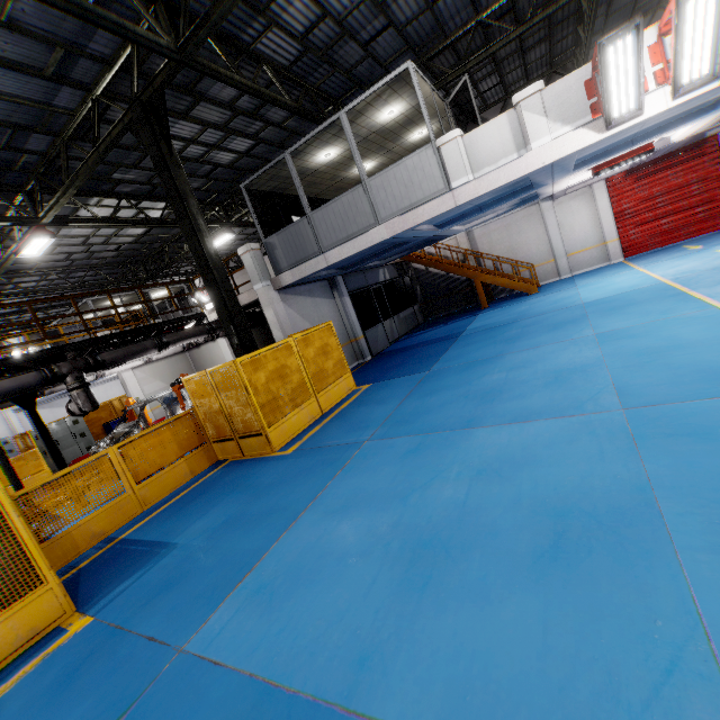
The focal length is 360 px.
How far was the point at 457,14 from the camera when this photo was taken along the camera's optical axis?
408 inches

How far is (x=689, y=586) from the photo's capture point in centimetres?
236

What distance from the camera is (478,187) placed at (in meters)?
8.34

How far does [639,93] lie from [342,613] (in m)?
9.36

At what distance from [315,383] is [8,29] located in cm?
897

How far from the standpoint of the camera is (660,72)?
21.4 ft

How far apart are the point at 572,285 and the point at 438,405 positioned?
38.7ft

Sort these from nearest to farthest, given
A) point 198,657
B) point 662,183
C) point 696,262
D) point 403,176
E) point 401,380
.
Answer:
point 198,657, point 403,176, point 401,380, point 696,262, point 662,183

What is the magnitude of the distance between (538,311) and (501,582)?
1161 centimetres

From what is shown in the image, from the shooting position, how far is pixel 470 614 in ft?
8.89

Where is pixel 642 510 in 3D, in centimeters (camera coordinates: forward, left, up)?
(306, -241, -128)

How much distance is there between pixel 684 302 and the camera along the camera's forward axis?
7922mm

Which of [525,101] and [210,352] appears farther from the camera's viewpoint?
[210,352]

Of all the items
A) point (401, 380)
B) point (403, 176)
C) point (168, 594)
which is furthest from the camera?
point (401, 380)

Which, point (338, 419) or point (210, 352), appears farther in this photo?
point (210, 352)

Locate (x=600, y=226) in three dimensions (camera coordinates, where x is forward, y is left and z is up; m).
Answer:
(17.00, -11.34, 6.30)

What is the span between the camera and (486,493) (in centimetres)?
402

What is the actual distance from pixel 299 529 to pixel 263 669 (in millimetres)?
1814

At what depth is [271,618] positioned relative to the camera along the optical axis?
3.39 meters

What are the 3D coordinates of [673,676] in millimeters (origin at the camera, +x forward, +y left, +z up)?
(1954, -1701, -1719)

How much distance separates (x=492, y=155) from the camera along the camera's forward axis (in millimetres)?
8172

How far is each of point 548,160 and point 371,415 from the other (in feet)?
21.8

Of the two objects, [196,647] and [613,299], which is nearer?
[196,647]
